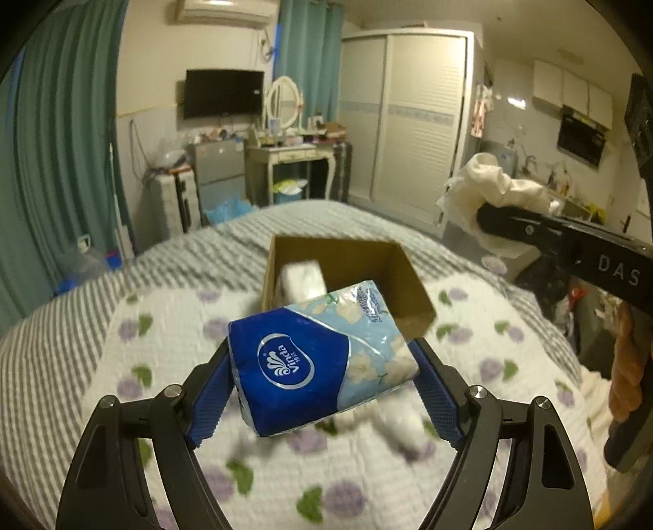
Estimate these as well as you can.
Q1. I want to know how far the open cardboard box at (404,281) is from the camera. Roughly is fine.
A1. 40 cm from the camera.

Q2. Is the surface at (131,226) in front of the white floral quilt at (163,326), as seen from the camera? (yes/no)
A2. No.

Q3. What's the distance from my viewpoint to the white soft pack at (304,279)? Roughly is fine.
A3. I'd estimate 29 cm.

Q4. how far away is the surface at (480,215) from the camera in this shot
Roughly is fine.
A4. Its depth is about 12 cm.

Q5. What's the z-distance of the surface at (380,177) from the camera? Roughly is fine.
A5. 244 cm.

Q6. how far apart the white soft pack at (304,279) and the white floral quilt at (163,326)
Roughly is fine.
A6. roughly 24 cm

